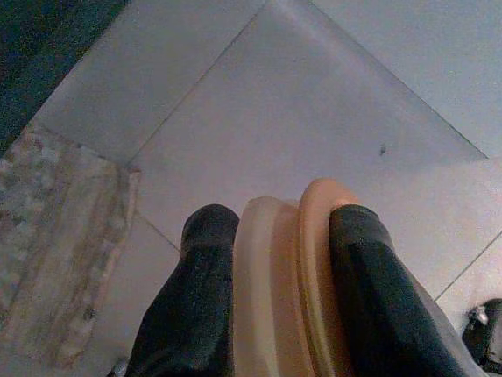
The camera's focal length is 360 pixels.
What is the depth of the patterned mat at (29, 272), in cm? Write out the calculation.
Physical span: about 38.0 cm
Edge pixels: (3, 344), (76, 144)
Span in the image = sqrt((76 - 3)^2 + (344 - 144)^2) = 213 px
Distance = focal length * physical span / span in the image = 360 * 38.0 / 213 = 64.2 cm
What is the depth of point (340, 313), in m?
0.07
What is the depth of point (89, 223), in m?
0.62
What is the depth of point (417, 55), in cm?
52.7
